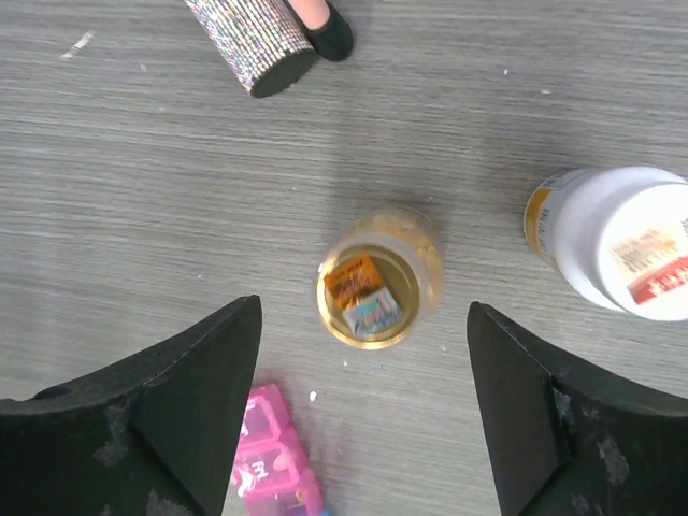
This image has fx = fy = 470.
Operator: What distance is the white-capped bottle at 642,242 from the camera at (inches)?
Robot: Approximately 5.0 inches.
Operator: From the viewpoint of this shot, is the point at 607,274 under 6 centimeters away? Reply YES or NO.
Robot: NO
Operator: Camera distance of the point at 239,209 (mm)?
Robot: Close to 264 millimeters.
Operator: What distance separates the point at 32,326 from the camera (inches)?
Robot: Approximately 12.1 inches.
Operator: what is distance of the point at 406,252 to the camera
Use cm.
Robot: Close to 15.8 centimeters.
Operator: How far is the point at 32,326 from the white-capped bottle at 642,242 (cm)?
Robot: I get 34.1 centimeters.
